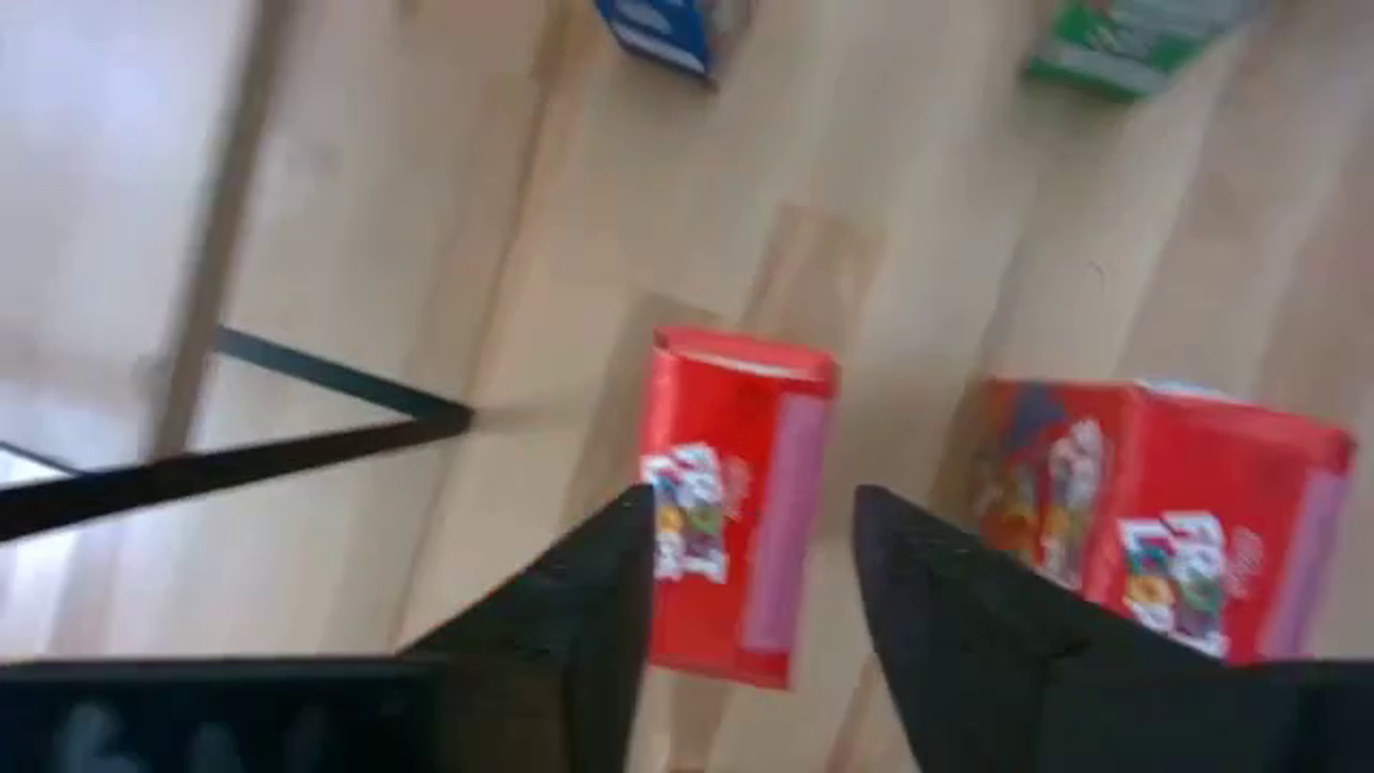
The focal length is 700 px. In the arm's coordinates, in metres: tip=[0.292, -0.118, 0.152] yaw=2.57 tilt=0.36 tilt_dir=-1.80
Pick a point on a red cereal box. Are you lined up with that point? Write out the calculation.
Red cereal box: pixel (741, 389)
Spot straight below the gripper: (763, 484)
Gap right in the picture ~ -0.004 m
Gap up in the picture ~ 0.020 m
Picture right, in the arm's axes = (cos(yaw), sin(yaw)) = (cos(2.57), sin(2.57)) = (-0.841, 0.541)
Picture up, in the arm's axes = (-sin(yaw), cos(yaw)) = (-0.541, -0.841)
Move = gap right * picture right + gap up * picture up = -0.004 * (-0.841, 0.541) + 0.020 * (-0.541, -0.841) = (-0.007, -0.019) m
Goal = tip + move = (0.292, -0.118) + (-0.007, -0.019) = (0.285, -0.137) m
Distance to move = sqrt((-0.007)**2 + (-0.019)**2) = 0.02025 m
Lined up (within 0.02 m)? 0.02025 >= 0.02, so no
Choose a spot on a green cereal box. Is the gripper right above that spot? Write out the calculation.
Green cereal box: pixel (1119, 46)
Spot straight below the gripper: (763, 484)
Gap right in the picture ~ 0.104 m
Gap up in the picture ~ 0.123 m
Picture right, in the arm's axes = (cos(yaw), sin(yaw)) = (cos(2.57), sin(2.57)) = (-0.841, 0.541)
Picture up, in the arm's axes = (-sin(yaw), cos(yaw)) = (-0.541, -0.841)
Move = gap right * picture right + gap up * picture up = 0.104 * (-0.841, 0.541) + 0.123 * (-0.541, -0.841) = (-0.154, -0.047) m
Goal = tip + move = (0.292, -0.118) + (-0.154, -0.047) = (0.138, -0.165) m
Distance to move = sqrt((-0.154)**2 + (-0.047)**2) = 0.161 m
Lined up (within 0.02 m)? 0.161 >= 0.02, so no
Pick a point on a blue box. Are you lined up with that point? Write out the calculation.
Blue box: pixel (683, 33)
Spot straight below the gripper: (763, 484)
Gap right in the picture ~ -0.027 m
Gap up in the picture ~ 0.132 m
Picture right, in the arm's axes = (cos(yaw), sin(yaw)) = (cos(2.57), sin(2.57)) = (-0.841, 0.541)
Picture up, in the arm's axes = (-sin(yaw), cos(yaw)) = (-0.541, -0.841)
Move = gap right * picture right + gap up * picture up = -0.027 * (-0.841, 0.541) + 0.132 * (-0.541, -0.841) = (-0.049, -0.126) m
Goal = tip + move = (0.292, -0.118) + (-0.049, -0.126) = (0.243, -0.244) m
Distance to move = sqrt((-0.049)**2 + (-0.126)**2) = 0.135 m
Lined up (within 0.02 m)? 0.135 >= 0.02, so no
